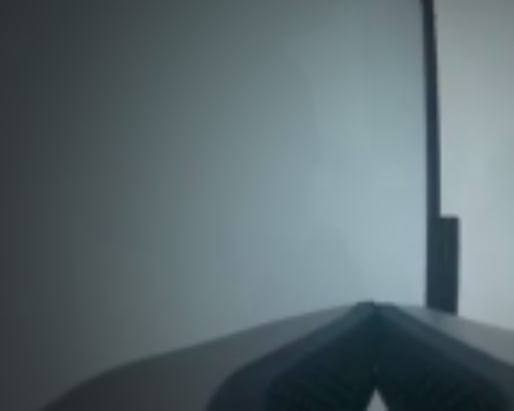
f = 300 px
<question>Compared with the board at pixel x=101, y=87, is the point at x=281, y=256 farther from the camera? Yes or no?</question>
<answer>Yes</answer>
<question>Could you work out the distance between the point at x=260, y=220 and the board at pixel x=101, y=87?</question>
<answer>About 9.8cm</answer>
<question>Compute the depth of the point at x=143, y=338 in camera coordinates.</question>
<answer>About 13.7cm</answer>
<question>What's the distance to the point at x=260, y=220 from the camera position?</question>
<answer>About 16.4cm</answer>
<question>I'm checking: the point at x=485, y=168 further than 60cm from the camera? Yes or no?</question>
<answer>Yes</answer>
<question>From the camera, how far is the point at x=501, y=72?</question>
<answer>About 72.1cm</answer>
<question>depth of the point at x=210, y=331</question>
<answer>About 15.0cm</answer>
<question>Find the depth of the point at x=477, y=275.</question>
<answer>About 75.6cm</answer>
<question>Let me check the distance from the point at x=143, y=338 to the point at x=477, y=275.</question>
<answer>About 96.1cm</answer>
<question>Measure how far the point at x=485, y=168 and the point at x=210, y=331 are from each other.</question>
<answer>About 98.3cm</answer>
